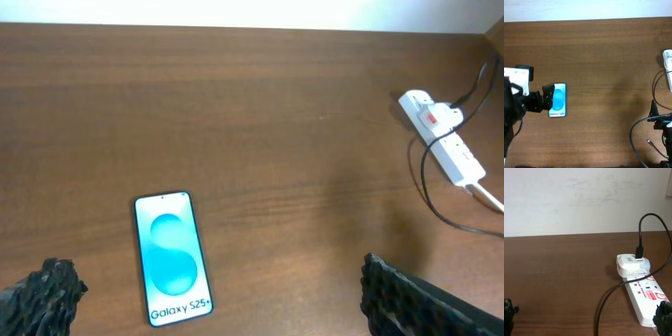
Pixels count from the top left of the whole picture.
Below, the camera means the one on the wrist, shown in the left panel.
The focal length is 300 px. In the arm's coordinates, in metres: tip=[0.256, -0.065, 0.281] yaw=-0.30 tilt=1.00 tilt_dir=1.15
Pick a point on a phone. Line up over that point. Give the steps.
Phone: pixel (172, 257)
Spot straight below the gripper: (169, 327)
Offset right in the image ≈ -0.004 m
Offset up in the image ≈ 0.076 m
Image right, in the arm's axes = (cos(yaw), sin(yaw)) = (cos(-0.30), sin(-0.30)) = (0.955, -0.296)
Image up, in the arm's axes = (-sin(yaw), cos(yaw)) = (0.296, 0.955)
Move = offset right × image right + offset up × image up = -0.004 × (0.955, -0.296) + 0.076 × (0.296, 0.955) = (0.019, 0.074) m
Goal = tip + move = (0.256, -0.065) + (0.019, 0.074) = (0.275, 0.009) m
Distance to move = √(0.019² + 0.074²) = 0.076 m
Lined up to begin with (within 0.02 m)? 0.076 ≥ 0.02, so no
